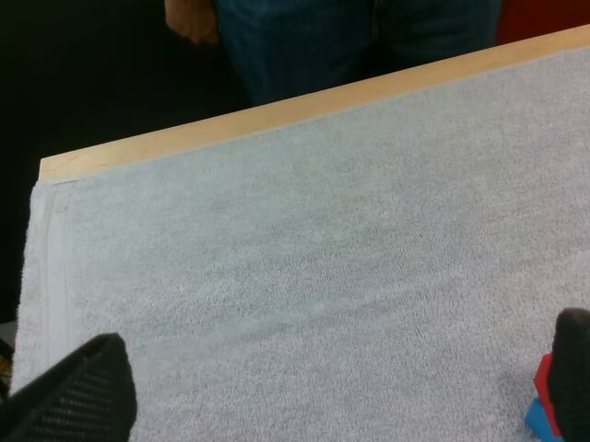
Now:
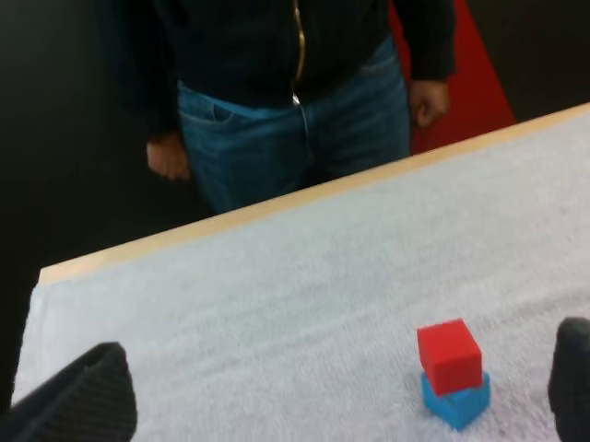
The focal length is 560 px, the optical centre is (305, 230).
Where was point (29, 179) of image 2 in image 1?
[20, 24]
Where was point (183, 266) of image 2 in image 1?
[215, 178]
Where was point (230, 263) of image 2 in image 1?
[273, 182]
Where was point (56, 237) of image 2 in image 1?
[55, 96]
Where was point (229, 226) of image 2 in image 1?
[270, 125]
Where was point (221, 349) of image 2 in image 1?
[266, 305]
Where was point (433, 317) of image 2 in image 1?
[537, 295]
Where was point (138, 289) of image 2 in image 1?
[161, 205]
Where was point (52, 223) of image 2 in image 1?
[49, 79]
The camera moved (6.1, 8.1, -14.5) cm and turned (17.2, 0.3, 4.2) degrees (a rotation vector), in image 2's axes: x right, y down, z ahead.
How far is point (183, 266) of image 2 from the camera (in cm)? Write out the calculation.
Same point in image 1: (215, 178)
Lens distortion: small
Without the rotation = (215, 178) rotated by (-17.2, -0.3, -4.2) degrees = (213, 355)
Disparity in y = 355 - 266 = 89 px
Pixels from centre = 355 - 230 = 125 px
Depth = (focal length * move down - pixels from centre * move ahead) / disparity = (560 * 8.1 - 125 * (-14.5)) / 89 = (4536 - (-1812.5)) / 89 = 6348.5 / 89 = 71.3 cm
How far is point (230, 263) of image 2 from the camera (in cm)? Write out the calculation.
Same point in image 1: (273, 182)
Lens distortion: small
Without the rotation = (273, 182) rotated by (-17.2, -0.3, -4.2) degrees = (272, 355)
Disparity in y = 355 - 263 = 92 px
Pixels from centre = 355 - 230 = 125 px
Depth = (focal length * move down - pixels from centre * move ahead) / disparity = (560 * 8.1 - 125 * (-14.5)) / 92 = (4536 - (-1812.5)) / 92 = 6348.5 / 92 = 69.0 cm
